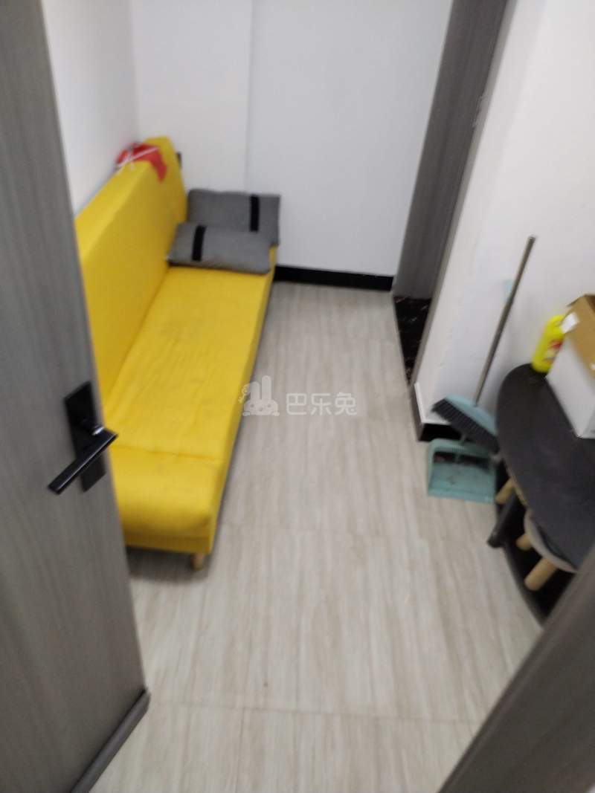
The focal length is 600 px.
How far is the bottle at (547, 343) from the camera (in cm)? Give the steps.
Opposite edges: (563, 313), (538, 372)
Physical size ≈ 22.5 cm
Apparent size = √((563 − 538)² + (372 − 313)²) = 64 px
Distance from the camera = focal length × physical size ÷ apparent size = 600 × 22.5 ÷ 64 = 210.9 cm
